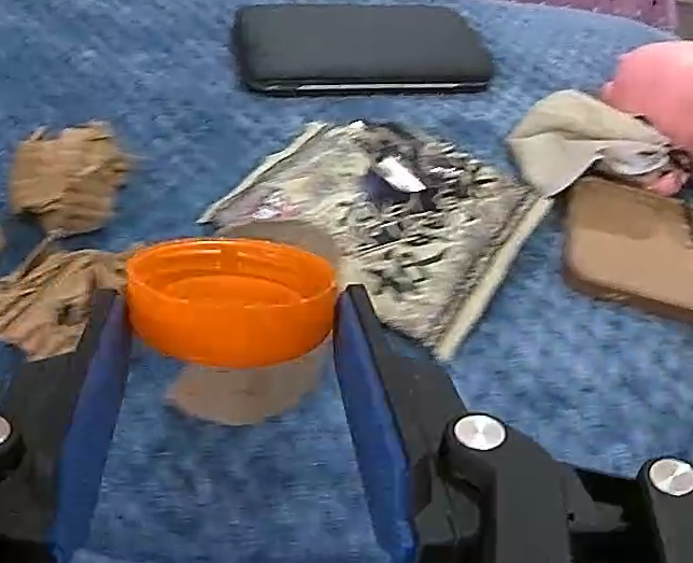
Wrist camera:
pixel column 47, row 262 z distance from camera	20.3 cm
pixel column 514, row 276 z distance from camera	27.6 cm
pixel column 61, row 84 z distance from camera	32.6 cm
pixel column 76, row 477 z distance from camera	7.7 cm
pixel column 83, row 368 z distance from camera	8.9 cm
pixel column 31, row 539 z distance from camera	6.3 cm
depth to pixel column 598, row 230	29.9 cm
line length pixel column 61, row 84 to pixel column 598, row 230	28.8 cm
